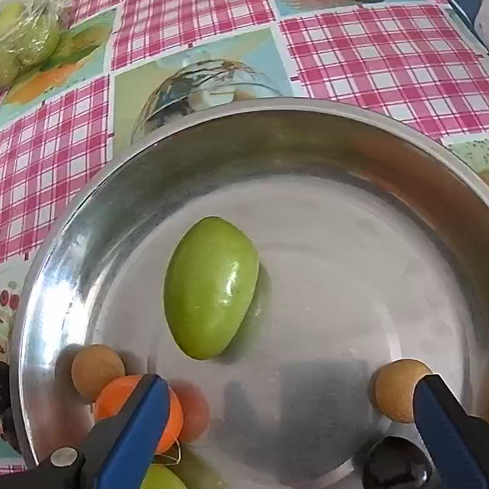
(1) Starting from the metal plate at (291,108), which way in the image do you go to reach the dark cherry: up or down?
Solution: down
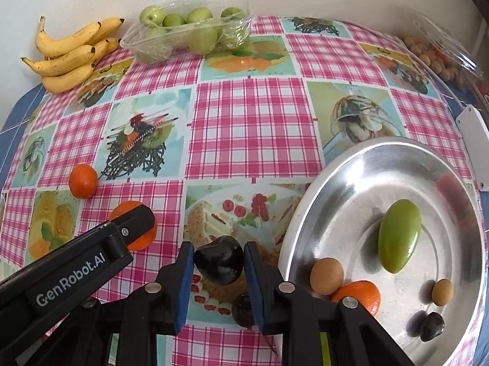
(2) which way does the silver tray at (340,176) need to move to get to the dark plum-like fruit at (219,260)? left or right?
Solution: left
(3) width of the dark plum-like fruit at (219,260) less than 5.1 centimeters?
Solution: Yes
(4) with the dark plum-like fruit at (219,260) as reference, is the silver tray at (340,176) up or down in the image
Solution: up
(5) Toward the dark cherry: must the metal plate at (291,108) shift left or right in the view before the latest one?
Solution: right
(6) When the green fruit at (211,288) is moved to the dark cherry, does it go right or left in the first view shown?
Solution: right
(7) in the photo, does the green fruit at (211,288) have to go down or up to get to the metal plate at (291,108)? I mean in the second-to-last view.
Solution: up
